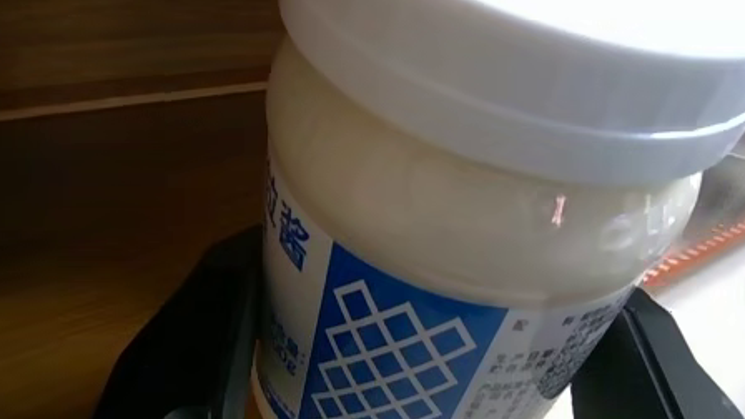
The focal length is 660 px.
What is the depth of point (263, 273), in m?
0.09
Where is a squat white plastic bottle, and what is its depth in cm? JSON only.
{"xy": [534, 39], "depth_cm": 5.0}
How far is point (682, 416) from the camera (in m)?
0.07
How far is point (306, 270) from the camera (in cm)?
7.4
